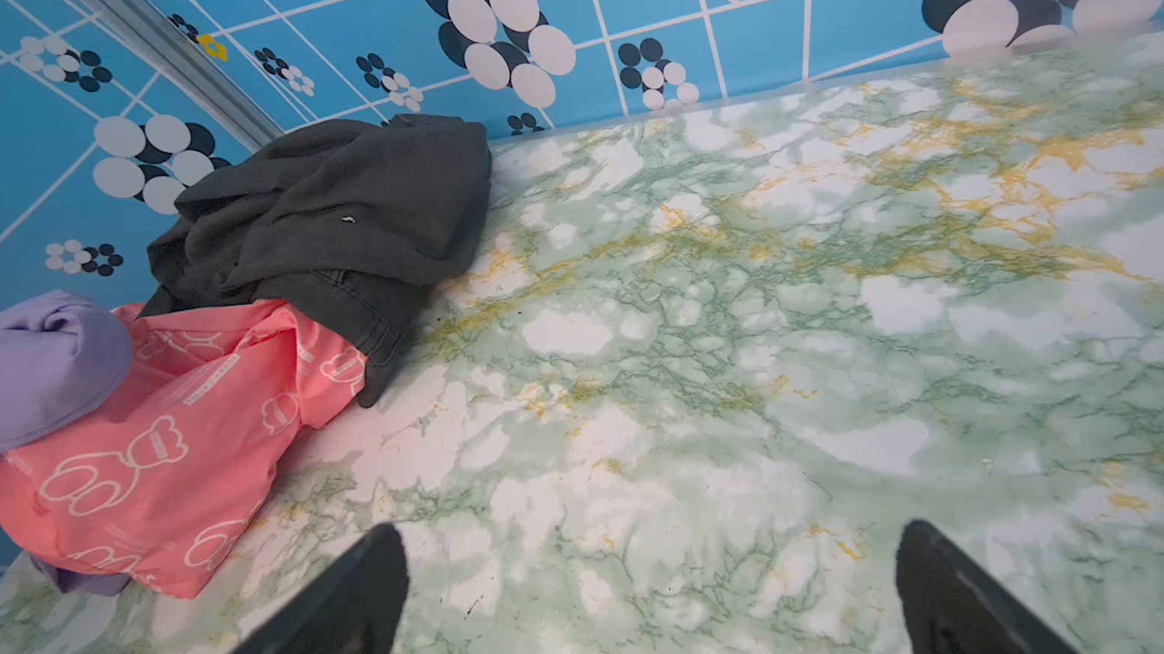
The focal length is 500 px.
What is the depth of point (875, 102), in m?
0.429
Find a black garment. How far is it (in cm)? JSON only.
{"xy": [338, 224], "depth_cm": 42.0}
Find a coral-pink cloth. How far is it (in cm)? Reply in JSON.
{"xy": [137, 494], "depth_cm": 30.4}
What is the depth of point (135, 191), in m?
0.653
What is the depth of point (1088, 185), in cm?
32.0
